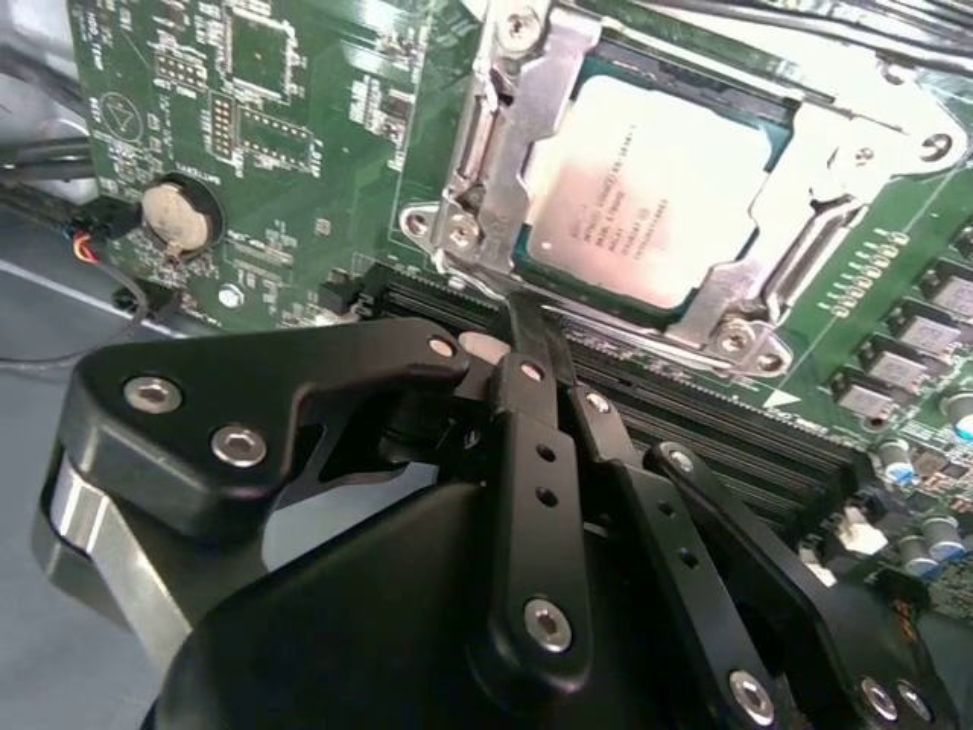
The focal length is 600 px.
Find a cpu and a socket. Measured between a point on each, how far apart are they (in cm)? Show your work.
Cpu: pixel (646, 198), depth ~ 12.7 cm
Socket: pixel (502, 230), depth ~ 14.1 cm
Gap in the image plane ~ 3.0 cm
Depth gap = 14.1 - 12.7 = 1.4 cm
Straight-line distance = sqrt(gap in the image plane**2 + depth gap**2) = sqrt(3.0**2 + 1.4**2) = 3.3 cm
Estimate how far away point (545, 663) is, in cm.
6.0
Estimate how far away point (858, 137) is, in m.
0.11
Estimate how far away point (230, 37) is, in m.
0.14
